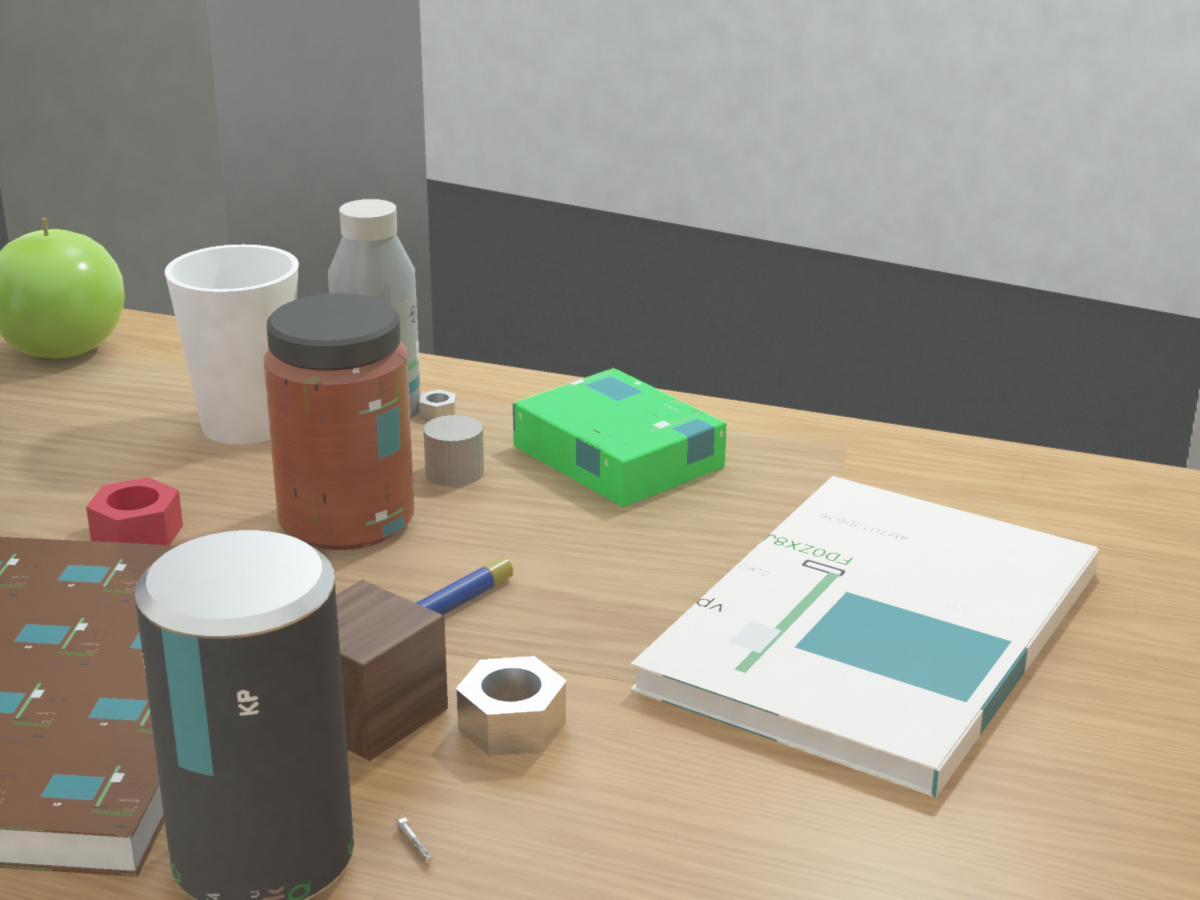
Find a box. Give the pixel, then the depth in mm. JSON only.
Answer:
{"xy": [619, 436], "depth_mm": 900}

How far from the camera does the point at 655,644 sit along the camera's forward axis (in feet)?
2.462

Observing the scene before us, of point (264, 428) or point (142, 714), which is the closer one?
point (142, 714)

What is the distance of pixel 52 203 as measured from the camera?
7.003 ft

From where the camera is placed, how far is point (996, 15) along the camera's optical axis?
10.991 feet

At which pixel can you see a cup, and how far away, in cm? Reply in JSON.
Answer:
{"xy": [230, 332], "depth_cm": 91.2}

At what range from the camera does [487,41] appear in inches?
154.07

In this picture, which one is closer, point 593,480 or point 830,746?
point 830,746

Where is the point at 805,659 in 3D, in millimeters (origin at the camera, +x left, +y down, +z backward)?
(-86, 88, -741)

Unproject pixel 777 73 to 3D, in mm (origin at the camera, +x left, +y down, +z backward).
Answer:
(-364, -772, -3612)

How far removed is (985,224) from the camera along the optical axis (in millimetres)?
3526

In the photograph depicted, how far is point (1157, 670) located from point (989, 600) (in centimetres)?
7.7

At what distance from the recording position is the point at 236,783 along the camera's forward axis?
589mm

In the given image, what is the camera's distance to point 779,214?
3.737 meters

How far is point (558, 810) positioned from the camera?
2.205 feet

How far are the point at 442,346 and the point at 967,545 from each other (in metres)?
2.481

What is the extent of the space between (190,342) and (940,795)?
0.464m

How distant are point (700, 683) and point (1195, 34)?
280.8 centimetres

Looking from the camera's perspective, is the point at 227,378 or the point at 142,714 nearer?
the point at 142,714
